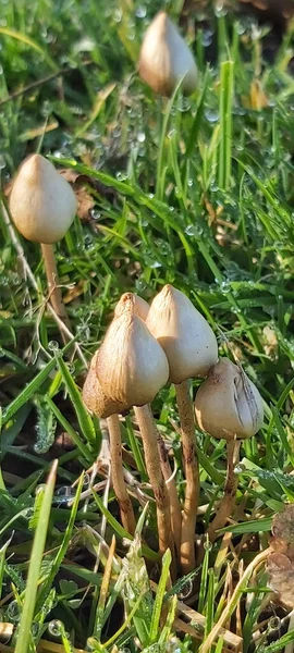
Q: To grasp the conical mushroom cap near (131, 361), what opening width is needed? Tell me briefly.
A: roughly 0.010 m
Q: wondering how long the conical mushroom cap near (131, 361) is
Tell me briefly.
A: I'd say 0.014 m.
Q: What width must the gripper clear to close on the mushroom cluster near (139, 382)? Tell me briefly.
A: Something like 0.023 m.
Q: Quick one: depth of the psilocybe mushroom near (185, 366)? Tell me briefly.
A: That's 0.164 m.
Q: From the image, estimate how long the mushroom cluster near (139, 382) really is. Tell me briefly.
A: Maybe 0.039 m.
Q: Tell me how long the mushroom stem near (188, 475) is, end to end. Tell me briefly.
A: I'd guess 0.029 m.
